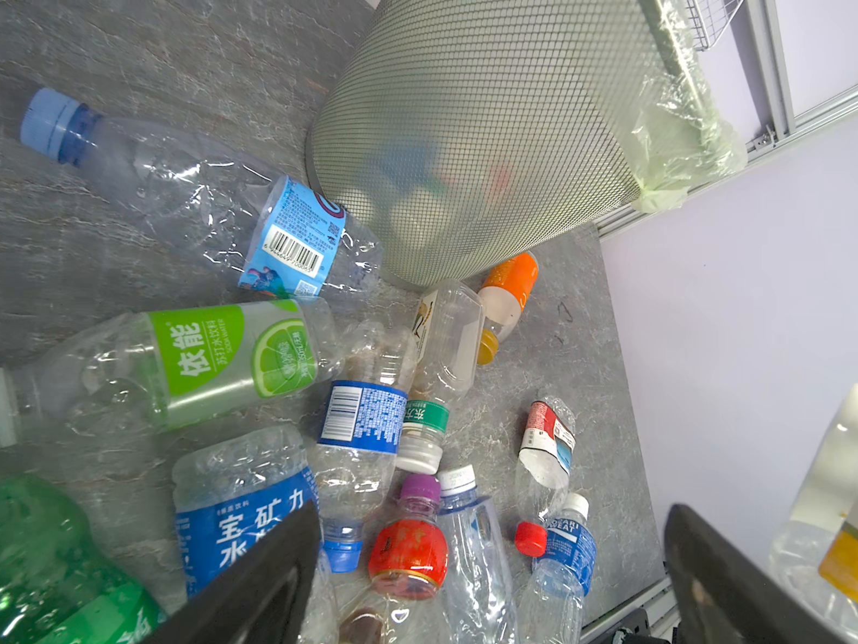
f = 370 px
**Question:** Along the gripper's pointing direction, how far is the fingertip plane from the green bottle at (49, 574)? Answer in inches.
**Answer:** Along where the gripper points, the separation between its tips and the green bottle at (49, 574) is 1.0 inches.

**Question:** Please tell me how far I should go up or down in the gripper frame to center on the green bottle at (49, 574). Answer in inches.
**Answer:** Aligning the fingers with the green bottle at (49, 574), as seen in the wrist camera, takes a vertical move of 2.2 inches down.

**Question:** What's the lateral misalignment of the green bottle at (49, 574) relative to the jaws? Answer in inches.
**Answer:** Measured sideways from the fingers, the position of the green bottle at (49, 574) is 6.4 inches to the left.

